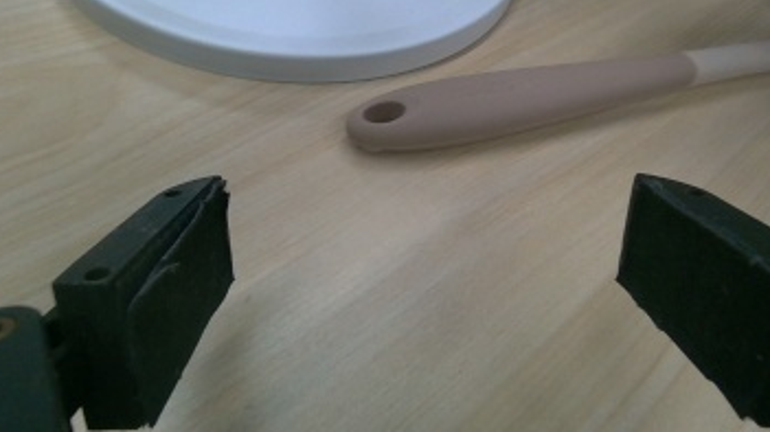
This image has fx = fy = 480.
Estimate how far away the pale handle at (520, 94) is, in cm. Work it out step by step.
True size ≈ 1.9 cm
Edges: (517, 71), (526, 128)
Size in pixels = √((526 - 517)² + (128 - 71)²) = 58 px
Depth = focal length · true size / size in pixels = 480 · 1.9 / 58 = 15.7 cm
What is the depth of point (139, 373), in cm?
6.2
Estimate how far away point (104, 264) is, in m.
0.062
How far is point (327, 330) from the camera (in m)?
0.121
